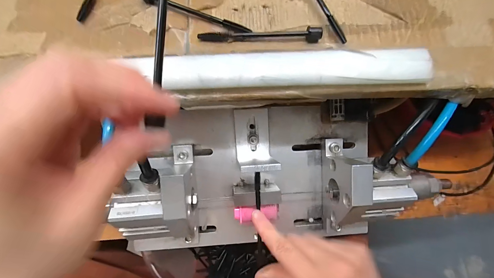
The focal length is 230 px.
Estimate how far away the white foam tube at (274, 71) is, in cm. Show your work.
Edges: (140, 73), (432, 64)
True span ≈ 22.2 cm
Span in pixels = √((432 - 140)² + (73 - 64)²) = 292 px
Distance from the camera = focal length · true span / span in pixels = 230 · 22.2 / 292 = 17.5 cm
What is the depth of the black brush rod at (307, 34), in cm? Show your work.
Edges: (198, 34), (322, 36)
True span ≈ 10.1 cm
Span in pixels = √((322 - 198)² + (36 - 34)²) = 124 px
Distance from the camera = focal length · true span / span in pixels = 230 · 10.1 / 124 = 18.7 cm
